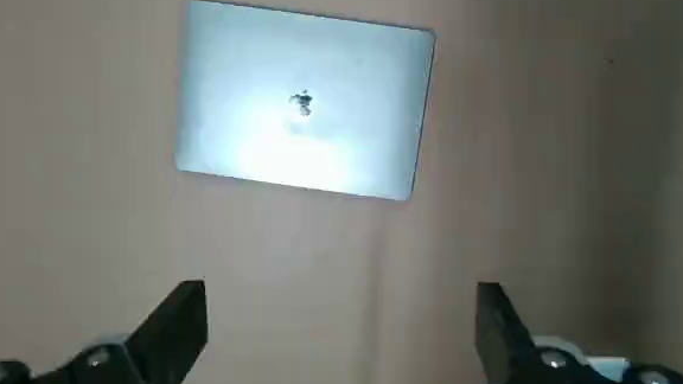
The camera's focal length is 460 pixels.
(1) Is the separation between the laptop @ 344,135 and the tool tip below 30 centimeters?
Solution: No
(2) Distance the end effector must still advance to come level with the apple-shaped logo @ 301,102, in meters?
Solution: 0.431 meters along the approach axis.
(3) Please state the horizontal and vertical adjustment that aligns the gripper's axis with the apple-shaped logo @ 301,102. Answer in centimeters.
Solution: You'd move 8.3 centimeters to the left and 4.4 centimeters up.
